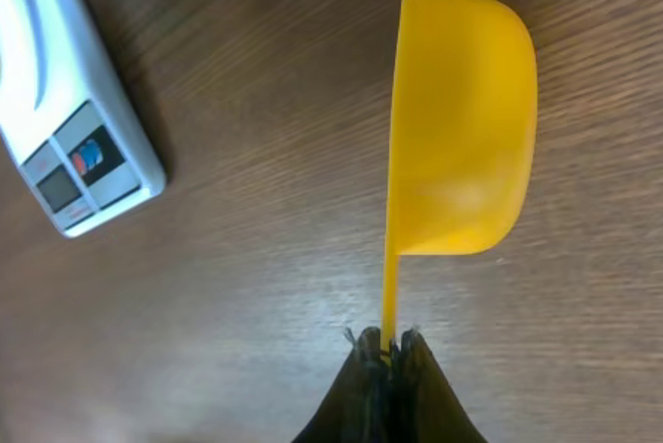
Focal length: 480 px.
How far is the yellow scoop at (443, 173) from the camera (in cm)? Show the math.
Actual size ≈ 3.3 cm
Opposite edges: (389, 170), (527, 178)
Size in pixels = √((527 − 389)² + (178 − 170)²) = 138 px
Distance = focal length × actual size / size in pixels = 480 × 3.3 / 138 = 11.5 cm
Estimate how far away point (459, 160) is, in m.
0.11
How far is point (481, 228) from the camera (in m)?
0.12
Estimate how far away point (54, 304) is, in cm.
46.5
